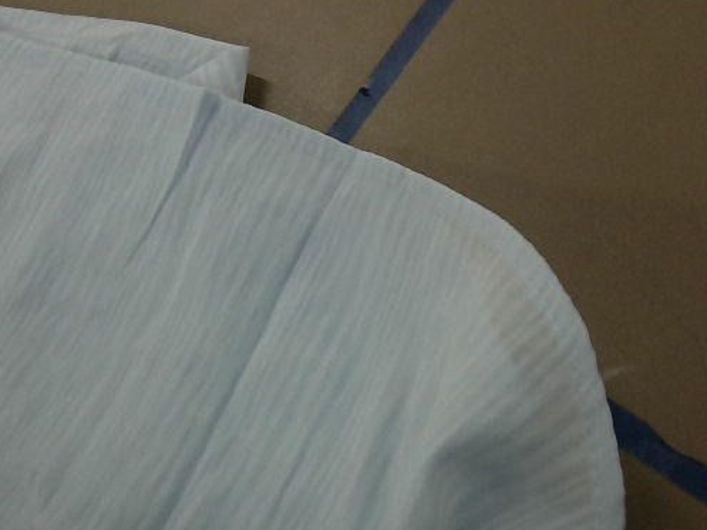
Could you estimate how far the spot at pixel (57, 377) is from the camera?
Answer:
Around 23.2 cm.
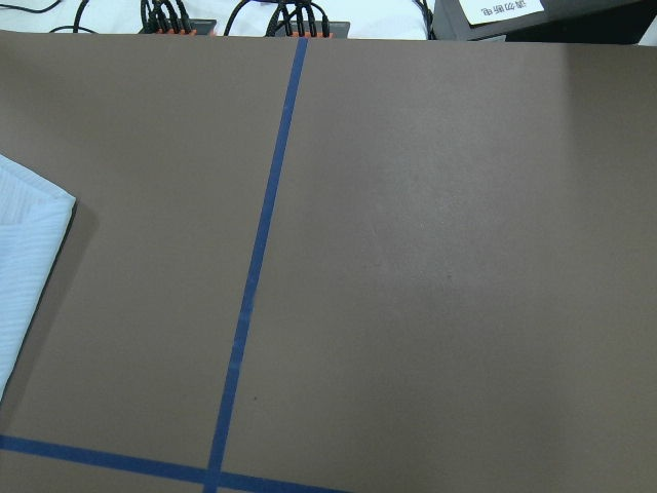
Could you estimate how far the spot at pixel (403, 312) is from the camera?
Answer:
Around 36.6 cm.
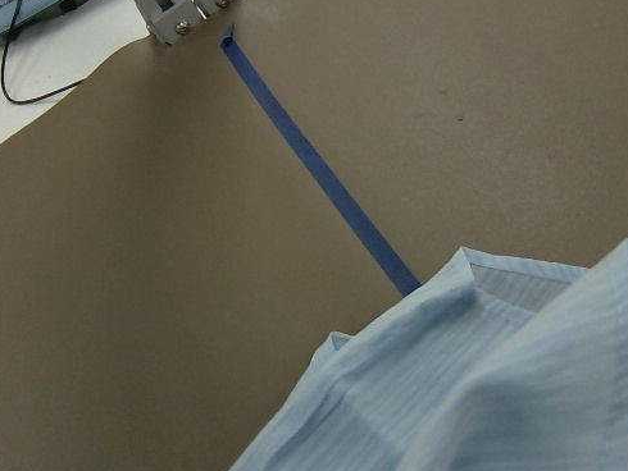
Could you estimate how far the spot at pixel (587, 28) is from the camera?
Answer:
Around 29.8 cm.
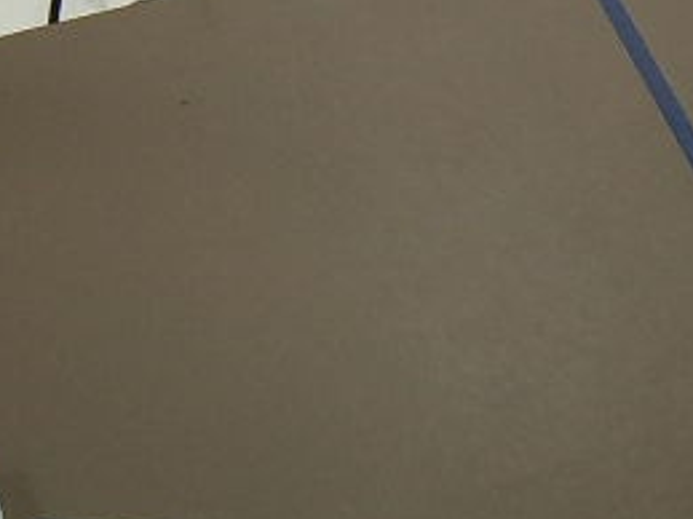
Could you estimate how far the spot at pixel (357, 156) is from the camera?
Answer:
Around 57.0 cm.
